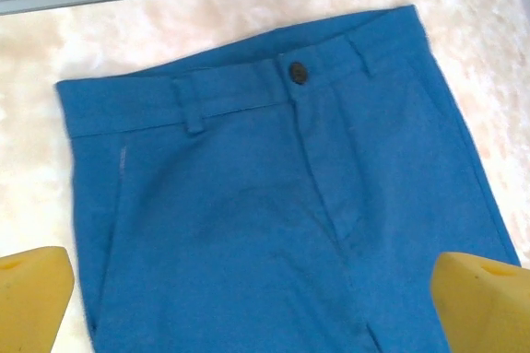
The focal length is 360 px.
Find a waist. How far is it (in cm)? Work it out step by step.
Position in the image: (239, 89)
Edge pixels: (236, 42), (252, 107)
Apparent size = sqrt((252 - 236)^2 + (107 - 42)^2) = 67 px
Actual size ≈ 5.9 cm
Depth = focal length * actual size / apparent size = 360 * 5.9 / 67 = 31.7 cm
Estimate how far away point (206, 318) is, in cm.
27.0
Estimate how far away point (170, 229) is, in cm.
26.6
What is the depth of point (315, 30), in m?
0.350
